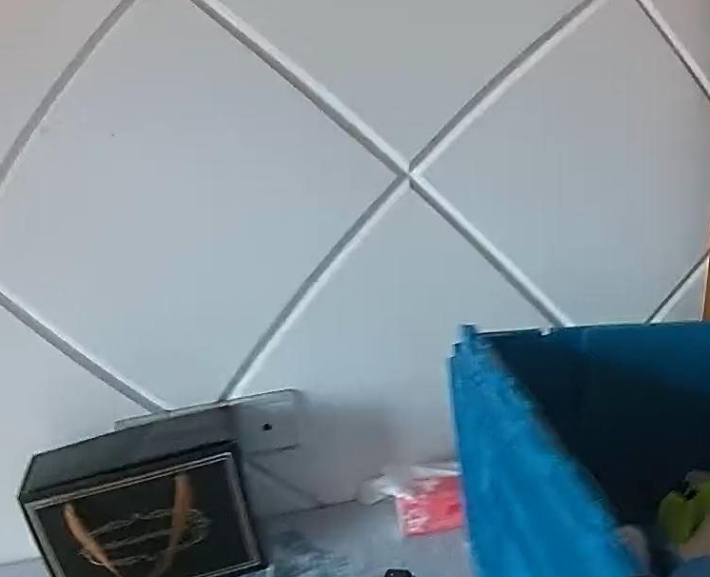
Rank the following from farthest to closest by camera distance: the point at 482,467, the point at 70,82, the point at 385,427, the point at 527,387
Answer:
the point at 385,427, the point at 70,82, the point at 527,387, the point at 482,467

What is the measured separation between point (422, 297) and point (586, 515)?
1.671ft

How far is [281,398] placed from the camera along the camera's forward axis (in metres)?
0.723

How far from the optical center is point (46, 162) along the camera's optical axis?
0.625 meters

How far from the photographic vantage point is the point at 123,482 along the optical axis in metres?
0.570

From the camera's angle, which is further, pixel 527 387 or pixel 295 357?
pixel 295 357

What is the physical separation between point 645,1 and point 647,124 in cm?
18.3

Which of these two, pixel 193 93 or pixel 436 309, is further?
pixel 436 309

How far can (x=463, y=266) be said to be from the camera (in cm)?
72.4

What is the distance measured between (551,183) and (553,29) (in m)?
0.206

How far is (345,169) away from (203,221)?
172mm

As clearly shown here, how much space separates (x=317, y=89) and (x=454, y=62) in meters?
0.162

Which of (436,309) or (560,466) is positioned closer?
(560,466)

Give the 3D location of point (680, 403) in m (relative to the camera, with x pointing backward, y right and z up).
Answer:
(-0.517, 0.325, -0.107)

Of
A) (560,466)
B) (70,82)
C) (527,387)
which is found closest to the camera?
(560,466)

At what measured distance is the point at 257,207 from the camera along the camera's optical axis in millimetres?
677

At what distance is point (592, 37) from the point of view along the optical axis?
678 mm

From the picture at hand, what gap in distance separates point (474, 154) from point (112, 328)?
47.8cm

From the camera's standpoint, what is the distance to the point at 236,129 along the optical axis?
65.5 cm

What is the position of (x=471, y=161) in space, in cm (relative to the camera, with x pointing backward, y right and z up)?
(-69.7, 13.3, 15.7)

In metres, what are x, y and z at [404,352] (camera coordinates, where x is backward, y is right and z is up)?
(-0.737, 0.062, -0.081)

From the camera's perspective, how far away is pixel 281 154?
2.196 ft

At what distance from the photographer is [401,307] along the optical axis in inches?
28.50
